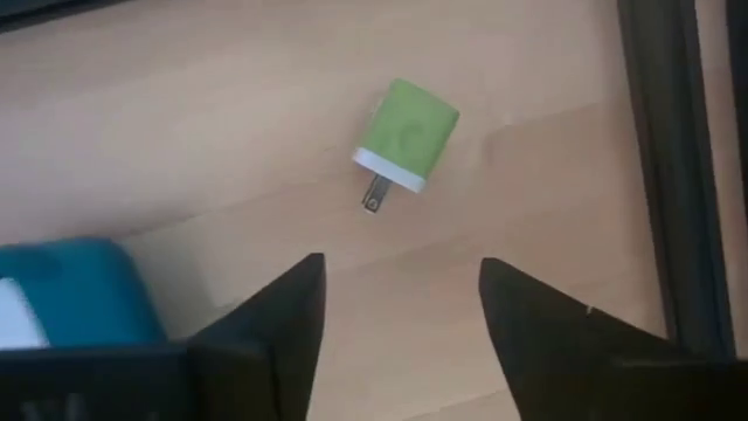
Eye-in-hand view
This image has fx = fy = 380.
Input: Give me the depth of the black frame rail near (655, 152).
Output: 7.4 inches
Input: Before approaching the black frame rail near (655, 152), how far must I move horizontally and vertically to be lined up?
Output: right by 5.1 inches and up by 0.7 inches
